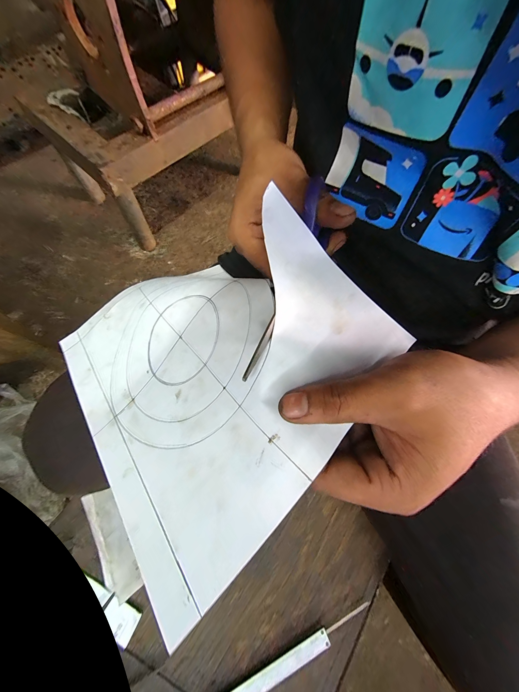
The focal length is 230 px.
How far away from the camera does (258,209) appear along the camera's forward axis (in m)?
0.178

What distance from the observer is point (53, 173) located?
3.289 feet

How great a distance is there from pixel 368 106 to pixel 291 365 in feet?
0.577

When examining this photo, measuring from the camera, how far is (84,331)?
255 mm

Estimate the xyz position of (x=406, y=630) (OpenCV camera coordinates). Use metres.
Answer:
(0.369, 0.716, 0.580)

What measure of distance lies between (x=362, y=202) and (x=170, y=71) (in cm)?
117.9

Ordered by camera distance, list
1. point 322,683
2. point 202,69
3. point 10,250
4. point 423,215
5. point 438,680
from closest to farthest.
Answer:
1. point 423,215
2. point 322,683
3. point 438,680
4. point 10,250
5. point 202,69

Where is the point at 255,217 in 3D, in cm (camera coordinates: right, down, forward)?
(-0.3, -10.1, 18.0)

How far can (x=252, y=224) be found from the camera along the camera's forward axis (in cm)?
18.2

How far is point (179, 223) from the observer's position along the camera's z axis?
915mm

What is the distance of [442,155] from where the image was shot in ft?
0.486

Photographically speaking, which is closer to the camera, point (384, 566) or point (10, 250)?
point (384, 566)

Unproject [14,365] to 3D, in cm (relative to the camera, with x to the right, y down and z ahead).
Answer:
(-69.7, 5.5, 65.5)

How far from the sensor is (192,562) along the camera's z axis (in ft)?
0.406

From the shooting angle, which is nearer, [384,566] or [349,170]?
[349,170]

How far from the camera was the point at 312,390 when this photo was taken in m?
0.126

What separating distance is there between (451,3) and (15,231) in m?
1.272

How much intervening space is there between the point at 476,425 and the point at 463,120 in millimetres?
170

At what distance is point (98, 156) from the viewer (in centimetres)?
57.3

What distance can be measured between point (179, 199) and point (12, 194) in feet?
2.009

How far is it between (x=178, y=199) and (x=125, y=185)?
14.23 inches

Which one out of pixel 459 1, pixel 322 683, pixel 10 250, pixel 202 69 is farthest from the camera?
pixel 202 69

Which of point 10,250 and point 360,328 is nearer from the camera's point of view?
point 360,328
